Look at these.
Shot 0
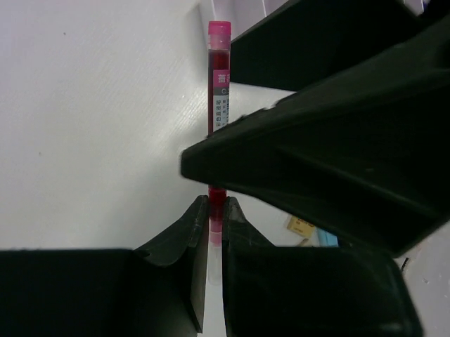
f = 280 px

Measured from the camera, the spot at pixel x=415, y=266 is 0.42 m away.
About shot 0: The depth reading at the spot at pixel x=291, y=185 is 0.09 m.
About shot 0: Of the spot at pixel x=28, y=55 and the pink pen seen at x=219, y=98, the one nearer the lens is the pink pen seen at x=219, y=98.
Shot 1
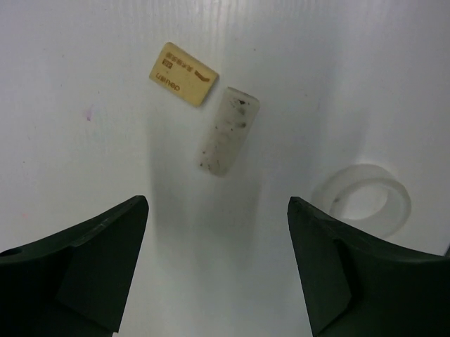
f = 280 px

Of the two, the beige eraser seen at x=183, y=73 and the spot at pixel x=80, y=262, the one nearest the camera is the spot at pixel x=80, y=262.
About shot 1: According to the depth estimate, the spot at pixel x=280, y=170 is 0.18 m from the camera.
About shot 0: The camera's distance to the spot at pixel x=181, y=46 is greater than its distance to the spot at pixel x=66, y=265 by 0.31 m.
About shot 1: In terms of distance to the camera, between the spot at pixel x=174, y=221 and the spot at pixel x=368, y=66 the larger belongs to the spot at pixel x=174, y=221.
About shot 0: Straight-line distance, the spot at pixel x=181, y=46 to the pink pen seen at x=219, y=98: 0.27 m.
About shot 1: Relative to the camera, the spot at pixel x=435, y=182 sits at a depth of 0.18 m.
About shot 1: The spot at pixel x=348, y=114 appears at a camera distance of 0.16 m.
